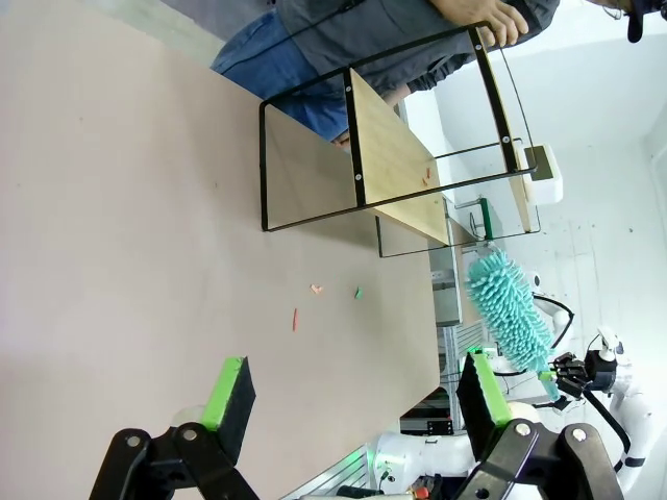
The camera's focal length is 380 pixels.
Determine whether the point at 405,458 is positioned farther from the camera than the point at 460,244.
No
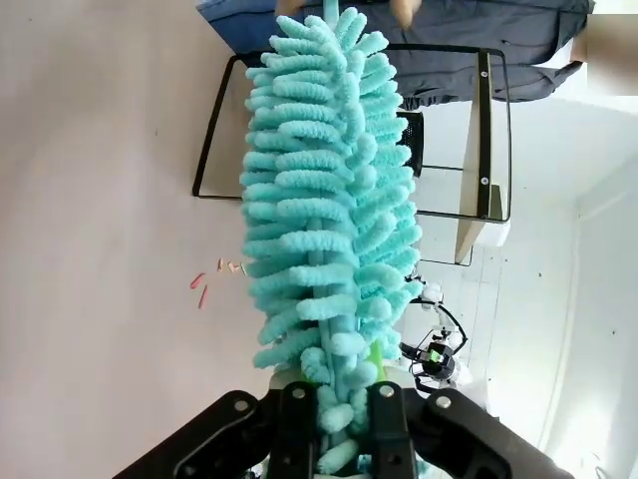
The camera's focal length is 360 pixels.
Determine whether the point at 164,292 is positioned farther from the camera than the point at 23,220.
Yes
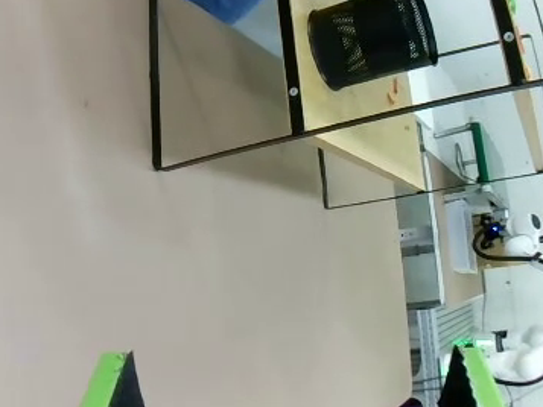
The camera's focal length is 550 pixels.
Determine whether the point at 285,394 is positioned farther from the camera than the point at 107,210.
Yes
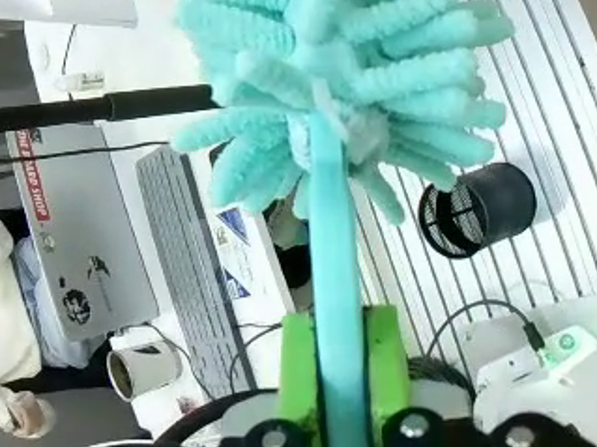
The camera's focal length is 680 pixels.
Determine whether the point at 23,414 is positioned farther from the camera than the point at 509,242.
Yes
